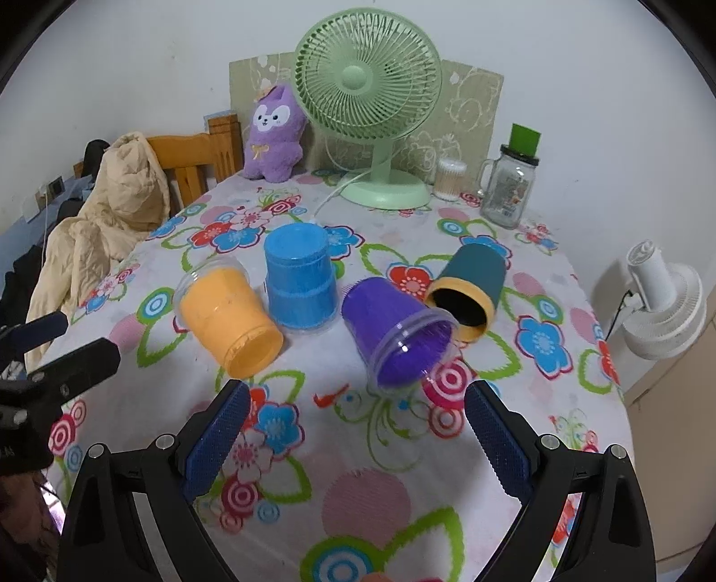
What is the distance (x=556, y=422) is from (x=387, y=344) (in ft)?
0.591

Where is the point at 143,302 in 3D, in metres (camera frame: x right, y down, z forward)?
(-0.257, 0.010, 0.260)

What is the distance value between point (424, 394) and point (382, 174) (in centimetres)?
39.0

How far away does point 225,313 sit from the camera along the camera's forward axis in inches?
7.23

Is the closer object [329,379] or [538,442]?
[538,442]

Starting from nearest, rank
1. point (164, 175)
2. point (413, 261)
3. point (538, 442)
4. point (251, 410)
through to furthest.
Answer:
point (538, 442) < point (251, 410) < point (413, 261) < point (164, 175)

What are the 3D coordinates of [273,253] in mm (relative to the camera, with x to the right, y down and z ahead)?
(-64, -29, 203)

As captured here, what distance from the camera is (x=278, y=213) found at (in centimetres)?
41.7

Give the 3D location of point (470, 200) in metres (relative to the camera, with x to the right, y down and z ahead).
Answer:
(0.231, -0.187, 0.516)

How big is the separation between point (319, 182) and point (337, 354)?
1.329 feet

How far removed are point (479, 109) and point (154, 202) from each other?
2.763ft

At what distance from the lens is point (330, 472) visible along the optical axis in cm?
15.8

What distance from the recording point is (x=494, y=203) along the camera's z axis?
1.391 feet

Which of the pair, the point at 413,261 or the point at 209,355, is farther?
the point at 413,261

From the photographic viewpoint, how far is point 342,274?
310mm

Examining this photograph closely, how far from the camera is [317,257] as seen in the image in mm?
209

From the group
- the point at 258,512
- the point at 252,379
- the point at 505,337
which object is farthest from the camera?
the point at 505,337

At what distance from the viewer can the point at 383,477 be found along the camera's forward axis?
15.6 centimetres

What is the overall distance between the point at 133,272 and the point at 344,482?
0.378 meters

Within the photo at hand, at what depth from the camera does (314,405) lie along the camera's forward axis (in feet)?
0.639

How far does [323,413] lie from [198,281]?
14.0cm

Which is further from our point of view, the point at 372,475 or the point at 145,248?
the point at 145,248

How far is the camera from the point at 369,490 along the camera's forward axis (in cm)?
14.9
